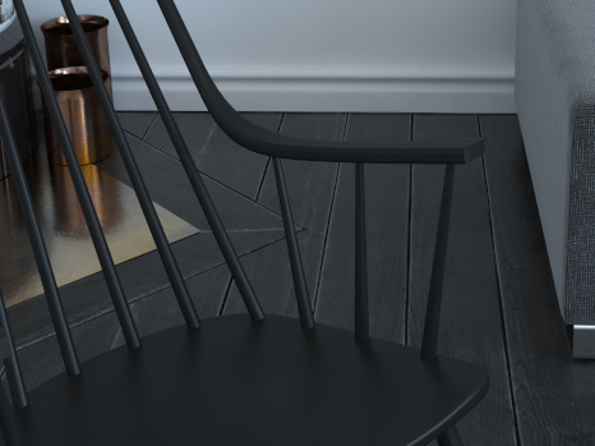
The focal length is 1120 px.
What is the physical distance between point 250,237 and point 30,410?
1.09 meters

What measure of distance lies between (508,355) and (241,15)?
1316 mm

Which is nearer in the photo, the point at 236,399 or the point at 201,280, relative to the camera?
the point at 236,399

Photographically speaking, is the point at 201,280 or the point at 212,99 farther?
the point at 201,280

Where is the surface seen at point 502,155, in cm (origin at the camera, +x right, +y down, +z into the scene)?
(50, -16, 274)

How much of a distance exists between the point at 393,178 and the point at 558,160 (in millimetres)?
755

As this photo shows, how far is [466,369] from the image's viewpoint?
50.9 inches

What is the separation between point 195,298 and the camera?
87.1 inches

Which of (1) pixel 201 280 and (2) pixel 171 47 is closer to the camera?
(1) pixel 201 280

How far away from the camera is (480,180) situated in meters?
2.62

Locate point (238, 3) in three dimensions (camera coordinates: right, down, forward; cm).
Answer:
(-16, -58, 293)

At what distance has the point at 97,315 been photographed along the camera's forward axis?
2.17 m

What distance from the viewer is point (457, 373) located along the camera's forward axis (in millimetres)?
1289

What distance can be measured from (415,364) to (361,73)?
1.73 m

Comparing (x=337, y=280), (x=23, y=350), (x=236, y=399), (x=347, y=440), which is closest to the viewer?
(x=347, y=440)

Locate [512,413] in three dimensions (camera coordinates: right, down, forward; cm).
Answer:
(34, 30, 187)

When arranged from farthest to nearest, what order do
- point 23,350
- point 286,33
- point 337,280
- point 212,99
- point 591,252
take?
point 286,33 > point 337,280 > point 23,350 > point 591,252 > point 212,99

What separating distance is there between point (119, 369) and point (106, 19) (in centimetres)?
166

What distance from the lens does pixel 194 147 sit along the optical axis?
9.34 feet

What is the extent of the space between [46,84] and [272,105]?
1.61 meters

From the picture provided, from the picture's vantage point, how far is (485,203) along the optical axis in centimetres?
251

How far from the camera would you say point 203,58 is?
301 centimetres

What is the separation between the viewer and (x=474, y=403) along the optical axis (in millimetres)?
1251
